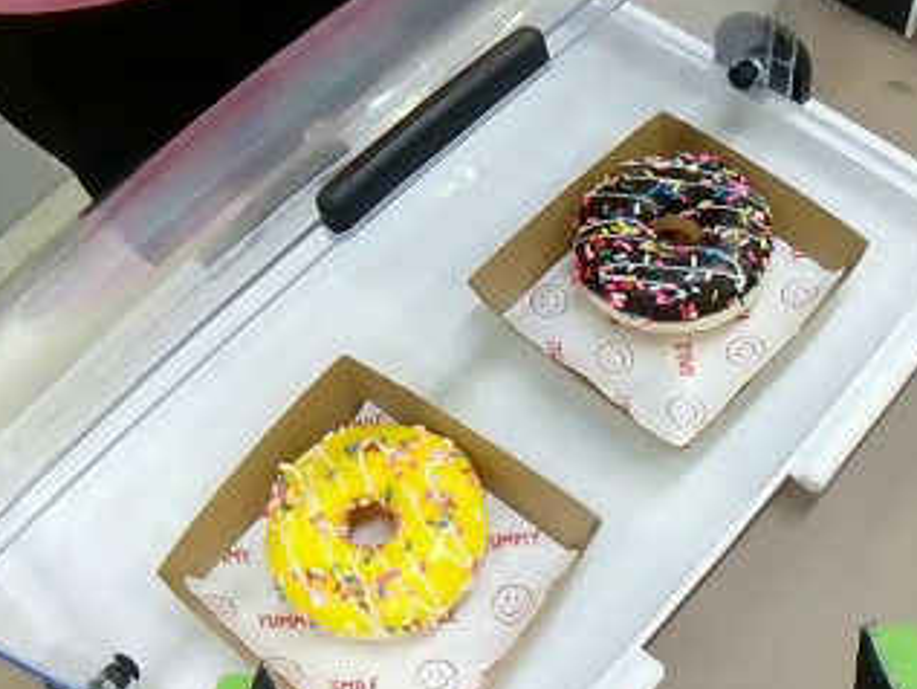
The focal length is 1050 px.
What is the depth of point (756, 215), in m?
0.47
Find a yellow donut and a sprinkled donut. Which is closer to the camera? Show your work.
Yellow donut: pixel (397, 589), depth: about 40.8 cm
Sprinkled donut: pixel (672, 235), depth: about 47.3 cm
Depths: 40.8 < 47.3
Closer to the camera: yellow donut
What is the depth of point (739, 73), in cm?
51.1
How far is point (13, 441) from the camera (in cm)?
29.3
